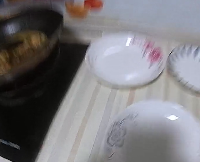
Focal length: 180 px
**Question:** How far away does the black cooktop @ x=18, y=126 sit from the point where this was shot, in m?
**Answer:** 0.387

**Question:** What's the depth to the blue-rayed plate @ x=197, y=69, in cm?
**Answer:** 47.6

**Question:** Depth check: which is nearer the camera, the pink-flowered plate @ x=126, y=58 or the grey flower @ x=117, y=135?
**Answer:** grey flower

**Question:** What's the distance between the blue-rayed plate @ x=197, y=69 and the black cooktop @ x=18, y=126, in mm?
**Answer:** 511

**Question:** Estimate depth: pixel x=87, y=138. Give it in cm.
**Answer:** 36.0

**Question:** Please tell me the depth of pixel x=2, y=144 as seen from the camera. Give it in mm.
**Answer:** 357

